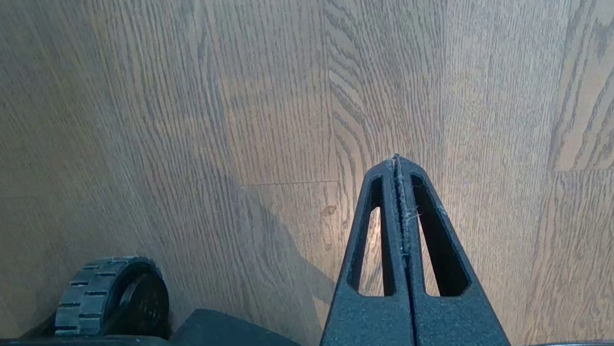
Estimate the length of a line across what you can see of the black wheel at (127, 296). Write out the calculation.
True span ≈ 12.2 cm
Edges: (62, 296), (167, 296)
Span in pixels = 167 - 62 = 105 px
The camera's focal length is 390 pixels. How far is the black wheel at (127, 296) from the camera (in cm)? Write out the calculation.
Depth = focal length · true span / span in pixels = 390 · 12.2 / 105 = 45.3 cm
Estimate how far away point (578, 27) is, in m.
0.398
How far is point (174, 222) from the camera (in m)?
0.509
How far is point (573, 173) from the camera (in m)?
0.461
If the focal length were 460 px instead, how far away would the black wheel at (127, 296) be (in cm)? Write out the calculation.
Depth = focal length · true span / span in pixels = 460 · 12.2 / 105 = 53.4 cm
